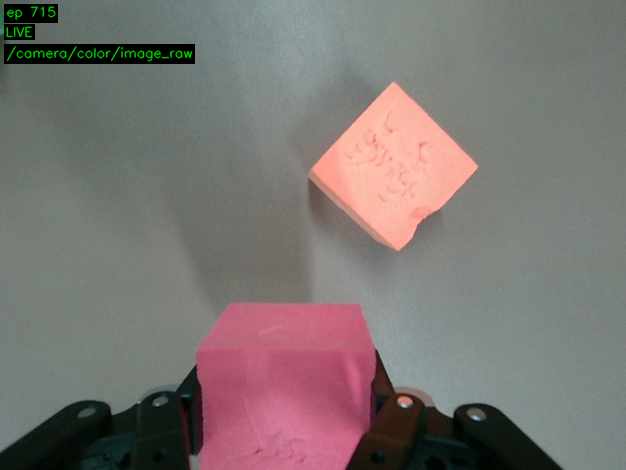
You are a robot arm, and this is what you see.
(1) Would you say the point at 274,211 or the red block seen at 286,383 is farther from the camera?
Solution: I'd go with the point at 274,211.
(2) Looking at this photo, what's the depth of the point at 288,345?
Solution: Estimated at 126 mm.
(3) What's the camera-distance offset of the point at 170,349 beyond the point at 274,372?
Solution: It's 130 mm farther away.
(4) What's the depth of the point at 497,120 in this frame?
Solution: The point at 497,120 sits about 248 mm away.
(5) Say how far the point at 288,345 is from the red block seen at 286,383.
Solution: Around 12 mm, point to point.
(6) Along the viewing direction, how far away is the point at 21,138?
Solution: Roughly 234 mm.
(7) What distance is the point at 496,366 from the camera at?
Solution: It's about 266 mm away.
